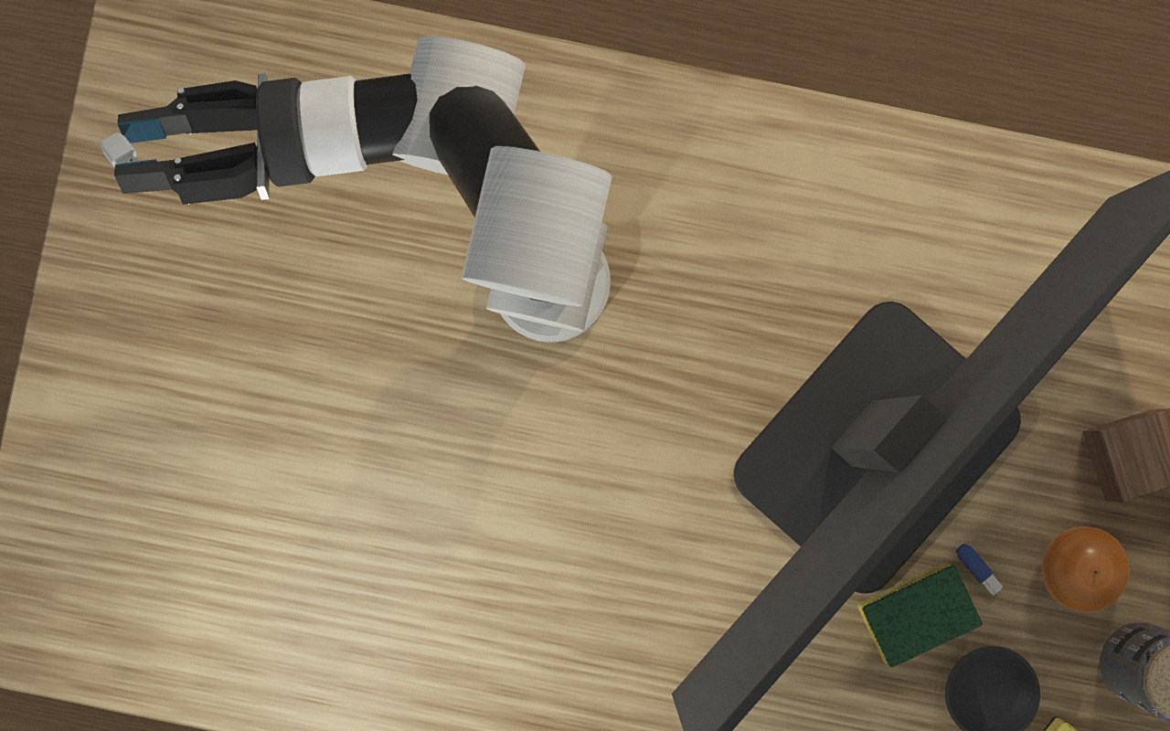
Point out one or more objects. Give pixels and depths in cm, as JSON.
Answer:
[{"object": "bowl", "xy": [993, 691], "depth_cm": 181.0}, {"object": "sponge", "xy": [920, 614], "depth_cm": 177.8}]

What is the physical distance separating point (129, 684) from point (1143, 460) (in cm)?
89.9

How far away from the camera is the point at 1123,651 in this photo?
174.6cm

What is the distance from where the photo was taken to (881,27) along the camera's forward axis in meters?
2.755

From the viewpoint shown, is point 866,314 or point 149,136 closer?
point 149,136

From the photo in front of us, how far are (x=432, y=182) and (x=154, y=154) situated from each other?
0.811ft

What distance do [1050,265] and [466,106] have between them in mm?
557

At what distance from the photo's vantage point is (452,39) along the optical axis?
1.445 meters

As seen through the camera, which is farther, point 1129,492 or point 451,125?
point 1129,492

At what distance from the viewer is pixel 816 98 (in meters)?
1.831

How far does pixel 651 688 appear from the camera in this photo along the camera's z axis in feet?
5.953

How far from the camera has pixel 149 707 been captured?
181.4cm

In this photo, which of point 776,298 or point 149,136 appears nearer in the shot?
point 149,136

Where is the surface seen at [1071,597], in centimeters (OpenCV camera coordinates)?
(41.4, 19.7, 176.0)

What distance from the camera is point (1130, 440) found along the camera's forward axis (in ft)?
5.766

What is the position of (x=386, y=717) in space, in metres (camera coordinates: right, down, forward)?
(-0.174, 0.309, 1.814)

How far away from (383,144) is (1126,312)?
0.727 meters

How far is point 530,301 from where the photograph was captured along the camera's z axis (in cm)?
160.5
